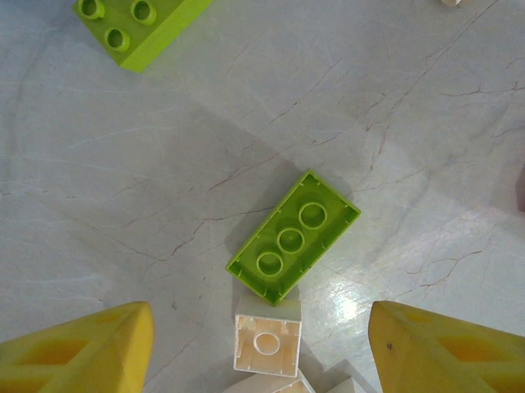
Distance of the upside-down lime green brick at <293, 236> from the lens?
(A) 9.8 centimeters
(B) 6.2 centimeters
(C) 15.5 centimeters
C

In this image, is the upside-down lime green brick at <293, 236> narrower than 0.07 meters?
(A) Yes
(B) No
A

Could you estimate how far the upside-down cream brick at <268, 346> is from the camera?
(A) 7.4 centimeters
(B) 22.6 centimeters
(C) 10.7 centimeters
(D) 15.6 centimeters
D

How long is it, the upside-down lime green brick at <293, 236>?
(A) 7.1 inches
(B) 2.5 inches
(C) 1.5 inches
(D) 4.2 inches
B

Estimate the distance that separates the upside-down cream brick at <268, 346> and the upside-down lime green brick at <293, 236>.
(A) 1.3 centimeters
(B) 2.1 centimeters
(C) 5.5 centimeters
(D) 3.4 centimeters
C

